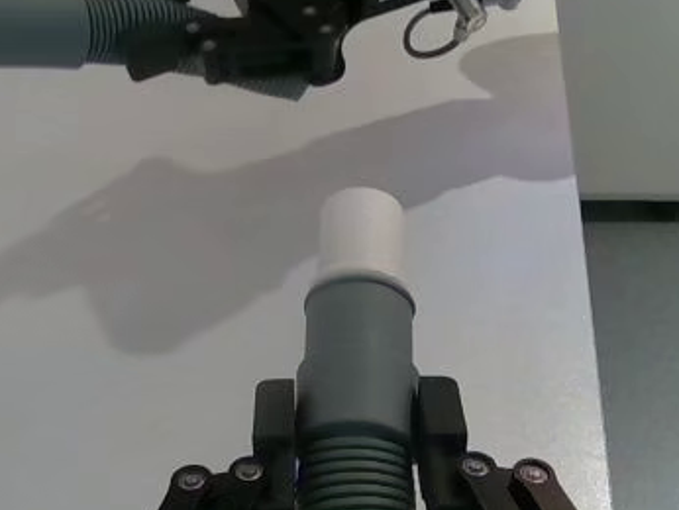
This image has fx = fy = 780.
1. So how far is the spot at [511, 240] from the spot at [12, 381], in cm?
20.2 centimetres
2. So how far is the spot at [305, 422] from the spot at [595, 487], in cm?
12.7 centimetres
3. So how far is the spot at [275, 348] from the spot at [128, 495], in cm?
7.5 centimetres
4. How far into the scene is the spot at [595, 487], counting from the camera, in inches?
9.7 inches
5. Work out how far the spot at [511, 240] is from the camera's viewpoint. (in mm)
323 millimetres
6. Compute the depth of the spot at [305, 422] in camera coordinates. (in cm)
16.5 centimetres
